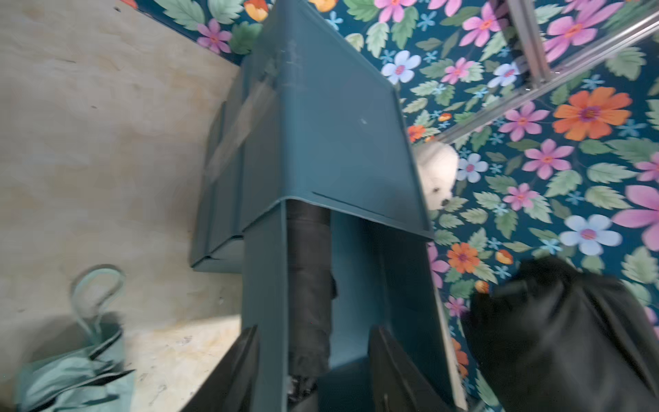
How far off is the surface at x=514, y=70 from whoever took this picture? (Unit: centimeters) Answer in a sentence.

Looking through the camera, the surface at x=514, y=70 is about 59.4 cm away.

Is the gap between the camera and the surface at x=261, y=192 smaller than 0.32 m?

Yes.

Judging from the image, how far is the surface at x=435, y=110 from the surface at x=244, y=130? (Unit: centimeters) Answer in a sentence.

The segment joining the surface at x=435, y=110 and the surface at x=244, y=130 has a length of 65.8 cm.

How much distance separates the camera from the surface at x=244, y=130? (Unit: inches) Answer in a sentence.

Relative to the camera, the surface at x=244, y=130 sits at a depth of 8.8 in.

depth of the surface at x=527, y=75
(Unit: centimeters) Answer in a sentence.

The estimated depth of the surface at x=527, y=75 from the camera is 61.0 cm.

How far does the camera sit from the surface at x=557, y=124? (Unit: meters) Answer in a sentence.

The camera is separated from the surface at x=557, y=124 by 0.594 m.

